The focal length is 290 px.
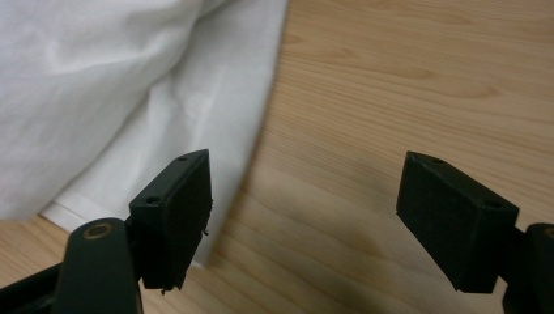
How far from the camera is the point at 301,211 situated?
0.418ft

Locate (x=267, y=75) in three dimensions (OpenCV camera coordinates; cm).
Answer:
(-0.6, -5.0, 17.6)

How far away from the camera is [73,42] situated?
204 mm

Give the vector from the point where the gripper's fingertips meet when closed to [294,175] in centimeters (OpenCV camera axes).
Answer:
(0.0, 0.3, 2.4)

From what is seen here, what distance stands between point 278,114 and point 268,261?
78mm

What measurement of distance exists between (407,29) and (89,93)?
0.210 m

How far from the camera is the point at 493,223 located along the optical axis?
0.064 meters

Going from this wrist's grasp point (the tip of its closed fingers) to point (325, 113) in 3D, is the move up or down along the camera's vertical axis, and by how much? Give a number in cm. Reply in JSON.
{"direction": "up", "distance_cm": 3.0}

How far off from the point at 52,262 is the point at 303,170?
4.82 inches

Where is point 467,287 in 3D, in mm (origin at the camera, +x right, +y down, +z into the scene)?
(47, 32, 70)

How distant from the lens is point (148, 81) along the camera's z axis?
7.29 inches

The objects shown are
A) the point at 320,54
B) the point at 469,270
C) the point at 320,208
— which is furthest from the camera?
the point at 320,54

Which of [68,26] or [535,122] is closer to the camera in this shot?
[535,122]

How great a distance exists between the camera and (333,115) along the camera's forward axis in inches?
6.09

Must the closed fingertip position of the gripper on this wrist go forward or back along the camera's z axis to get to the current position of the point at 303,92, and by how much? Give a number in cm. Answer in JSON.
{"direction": "forward", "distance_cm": 5.3}

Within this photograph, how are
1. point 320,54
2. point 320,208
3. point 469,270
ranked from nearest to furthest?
point 469,270 < point 320,208 < point 320,54

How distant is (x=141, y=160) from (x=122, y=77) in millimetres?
65

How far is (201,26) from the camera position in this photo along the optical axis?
0.209 m

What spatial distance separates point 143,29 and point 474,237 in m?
0.220

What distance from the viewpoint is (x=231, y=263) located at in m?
0.119

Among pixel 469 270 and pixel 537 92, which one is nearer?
pixel 469 270

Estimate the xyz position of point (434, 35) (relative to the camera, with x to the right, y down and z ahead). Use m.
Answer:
(0.102, -0.078, 0.182)

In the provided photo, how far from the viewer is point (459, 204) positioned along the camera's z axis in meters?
0.070

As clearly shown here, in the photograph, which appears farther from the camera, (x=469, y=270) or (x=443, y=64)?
(x=443, y=64)

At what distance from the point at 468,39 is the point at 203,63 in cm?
17.1

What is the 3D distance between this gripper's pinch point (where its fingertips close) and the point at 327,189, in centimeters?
2.6

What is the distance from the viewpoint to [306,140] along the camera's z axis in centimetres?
14.7
